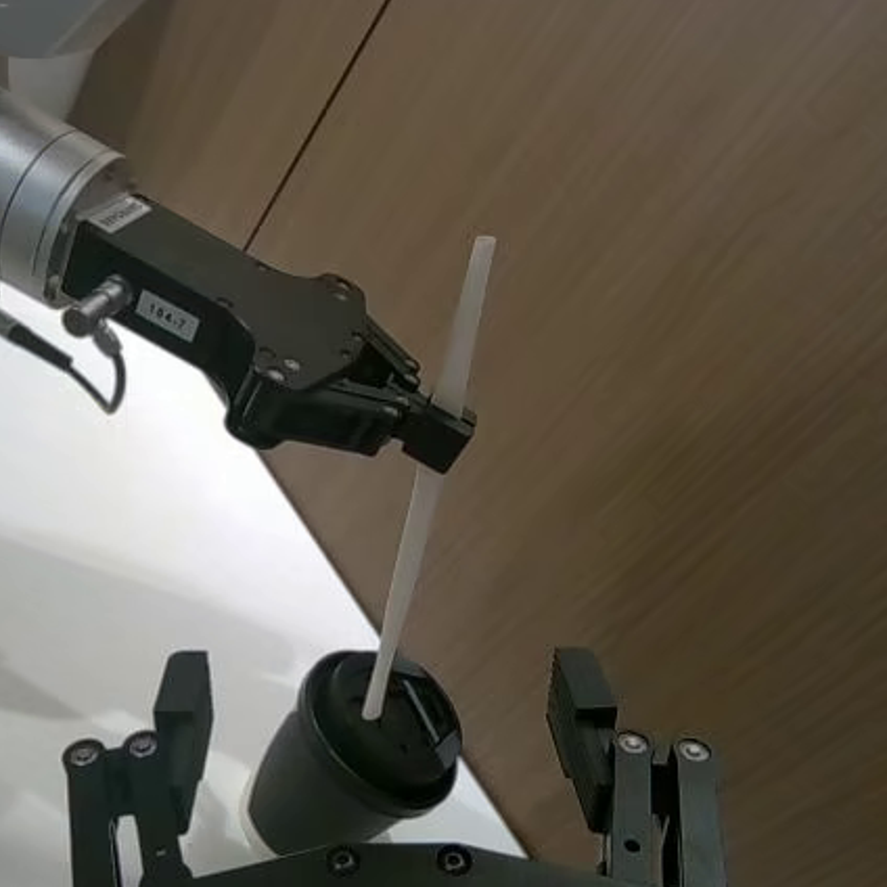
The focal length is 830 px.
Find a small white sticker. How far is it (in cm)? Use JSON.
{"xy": [151, 306], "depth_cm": 26.4}
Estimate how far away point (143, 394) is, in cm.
68.1
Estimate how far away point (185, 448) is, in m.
0.65
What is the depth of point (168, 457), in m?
0.64
